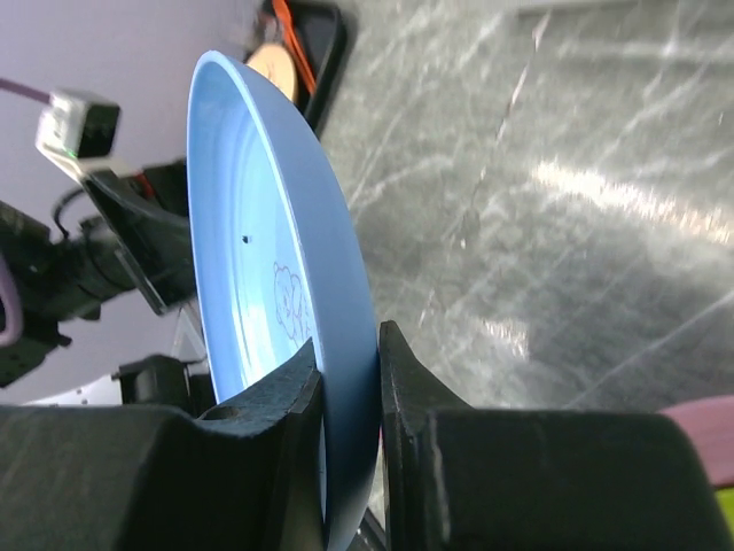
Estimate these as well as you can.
1. How do the point at (x=147, y=312) and the point at (x=465, y=158) compare, which is closer to the camera?
the point at (x=465, y=158)
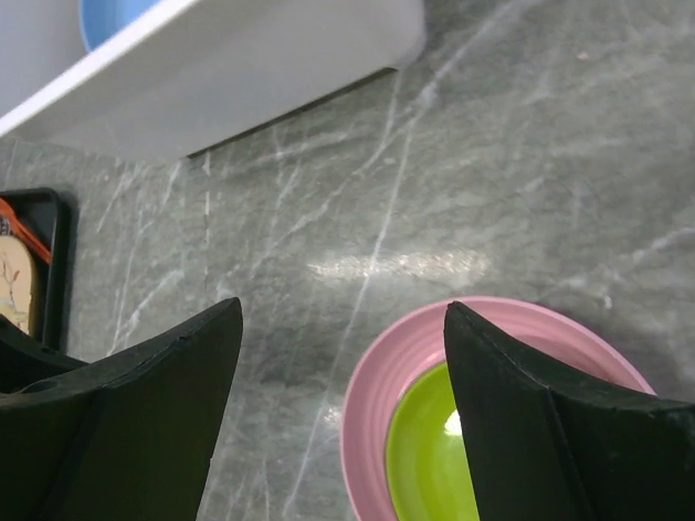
2. How do the point at (x=464, y=129) and the point at (x=33, y=91) compare, which is closer to the camera?
the point at (x=464, y=129)
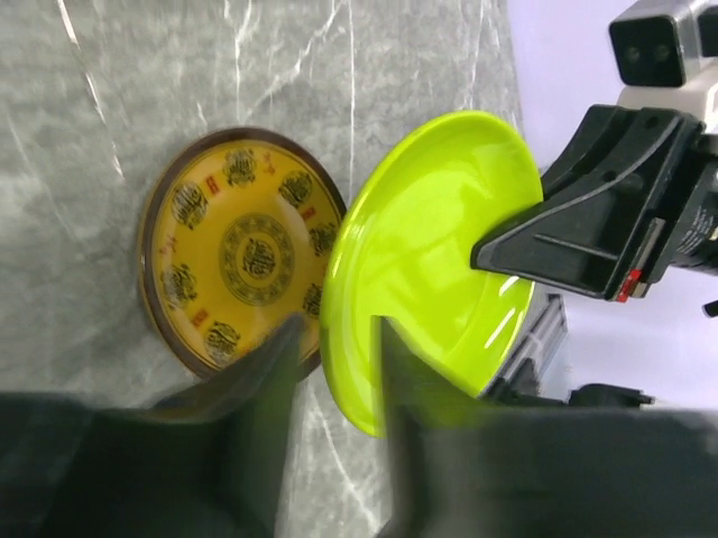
3. How do the point at (x=322, y=35) and the point at (x=119, y=214) compare, which is closer to the camera?
the point at (x=119, y=214)
